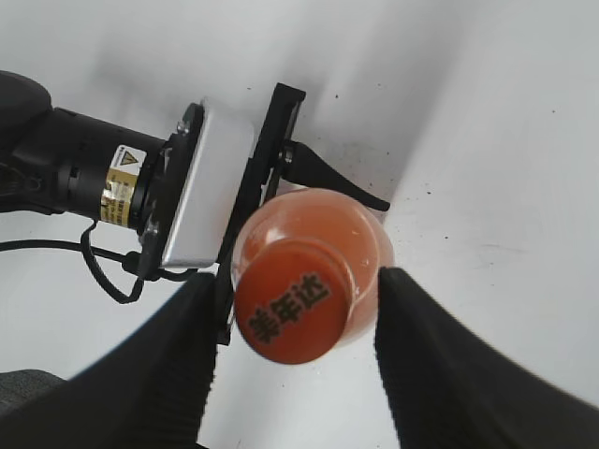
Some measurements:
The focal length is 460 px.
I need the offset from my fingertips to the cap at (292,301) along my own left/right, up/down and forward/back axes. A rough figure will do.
0 cm to the left, 1 cm up, 1 cm back
